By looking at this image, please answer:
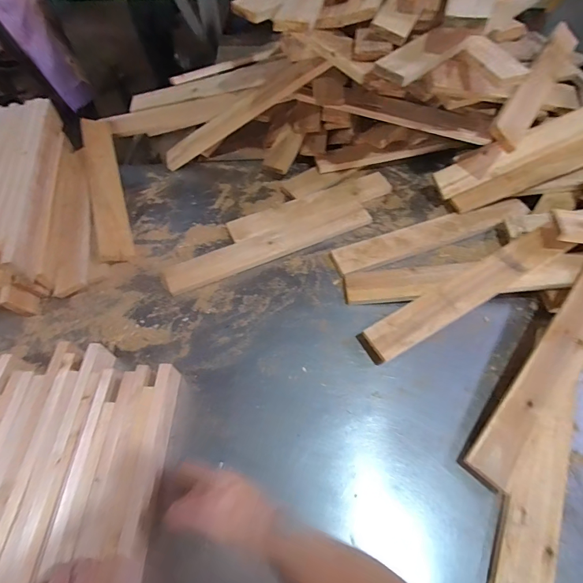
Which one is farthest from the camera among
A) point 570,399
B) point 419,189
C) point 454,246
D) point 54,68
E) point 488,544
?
point 54,68

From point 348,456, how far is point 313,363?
0.167m

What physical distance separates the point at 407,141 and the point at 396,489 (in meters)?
0.834

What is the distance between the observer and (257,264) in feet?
2.556

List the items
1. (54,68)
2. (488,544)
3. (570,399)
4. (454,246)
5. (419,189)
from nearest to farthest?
(488,544) < (570,399) < (454,246) < (419,189) < (54,68)

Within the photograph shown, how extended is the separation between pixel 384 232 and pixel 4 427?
812 mm

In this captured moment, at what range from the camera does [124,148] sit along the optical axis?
1.512m

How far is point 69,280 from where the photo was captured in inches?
28.59

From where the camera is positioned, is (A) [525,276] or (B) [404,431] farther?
(A) [525,276]

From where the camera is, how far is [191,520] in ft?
1.295

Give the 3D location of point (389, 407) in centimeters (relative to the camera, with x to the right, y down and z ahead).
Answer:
(17.6, 20.8, 61.4)

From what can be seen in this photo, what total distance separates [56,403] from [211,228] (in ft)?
1.561

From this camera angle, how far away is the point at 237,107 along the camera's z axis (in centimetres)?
89.4

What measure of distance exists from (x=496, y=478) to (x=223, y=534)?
41.4cm

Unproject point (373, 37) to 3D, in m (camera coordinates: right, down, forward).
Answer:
(0.157, -0.485, 0.658)

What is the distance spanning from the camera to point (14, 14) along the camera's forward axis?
1.208 m

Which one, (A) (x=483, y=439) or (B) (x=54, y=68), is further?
(B) (x=54, y=68)

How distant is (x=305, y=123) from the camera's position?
0.927 metres

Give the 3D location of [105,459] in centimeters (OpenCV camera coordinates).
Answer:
(-27.2, 24.5, 50.2)

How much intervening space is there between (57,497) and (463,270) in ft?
2.573

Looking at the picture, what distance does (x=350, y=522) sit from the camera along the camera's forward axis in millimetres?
525

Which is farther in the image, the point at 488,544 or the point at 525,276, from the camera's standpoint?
the point at 525,276

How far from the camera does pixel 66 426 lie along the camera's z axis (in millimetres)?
531
